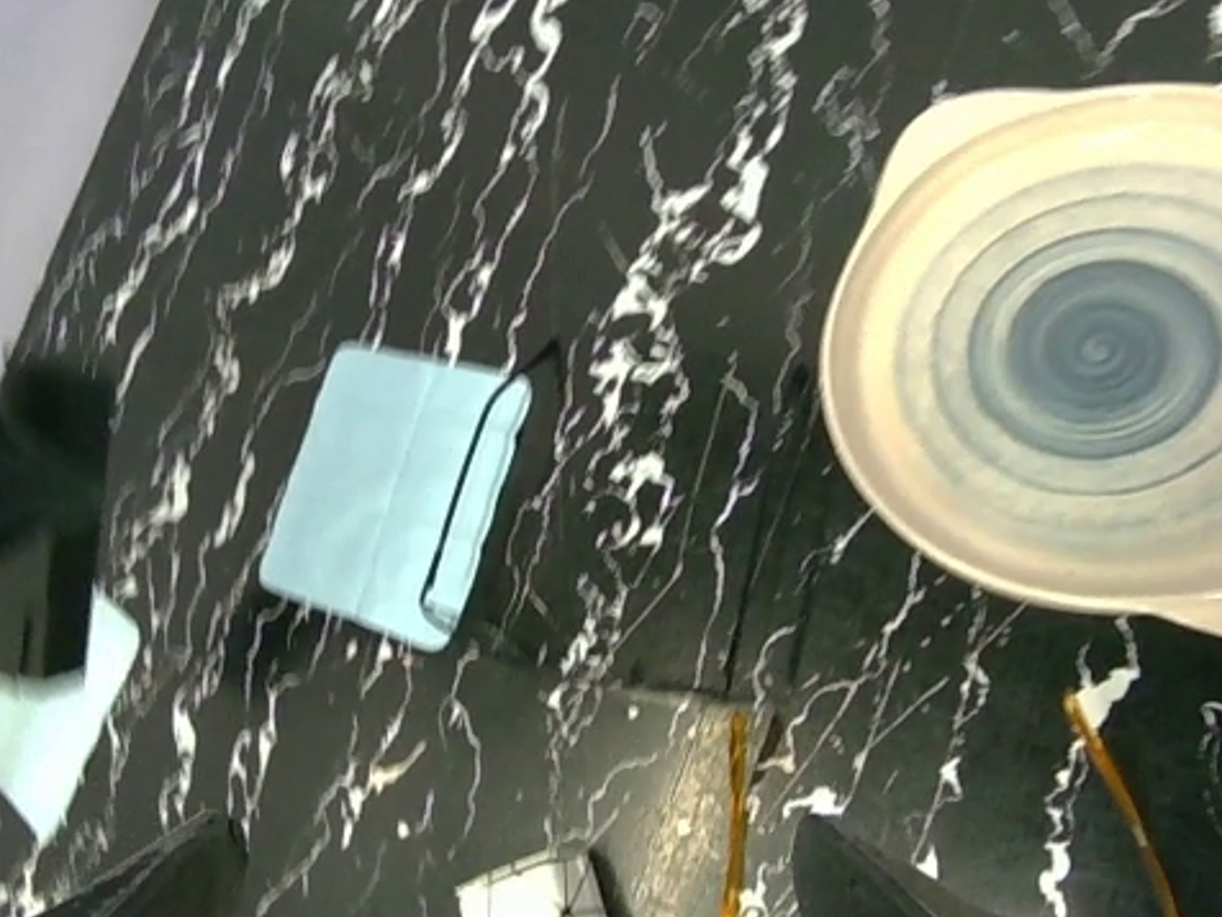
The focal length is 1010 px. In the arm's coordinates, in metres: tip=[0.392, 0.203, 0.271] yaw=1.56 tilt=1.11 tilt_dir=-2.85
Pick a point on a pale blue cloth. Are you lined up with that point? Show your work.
Pale blue cloth: pixel (394, 417)
Going straight down, the gripper lands at: (876, 607)
Error right in the image: about -0.223 m
Error up in the image: about 0.096 m
Image right, in the arm's axes = (cos(yaw), sin(yaw)) = (cos(1.56), sin(1.56)) = (0.011, 1.000)
Image up, in the arm's axes = (-sin(yaw), cos(yaw)) = (-1.000, 0.011)
Move = error right * image right + error up * image up = -0.223 * (0.011, 1.000) + 0.096 * (-1.000, 0.011) = (-0.098, -0.222) m
Target = tip + move = (0.392, 0.203) + (-0.098, -0.222) = (0.294, -0.019) m
Length of the move = sqrt((-0.098)^2 + (-0.222)^2) = 0.243 m
Lined up (within 0.02 m)? 0.243 >= 0.02, so no
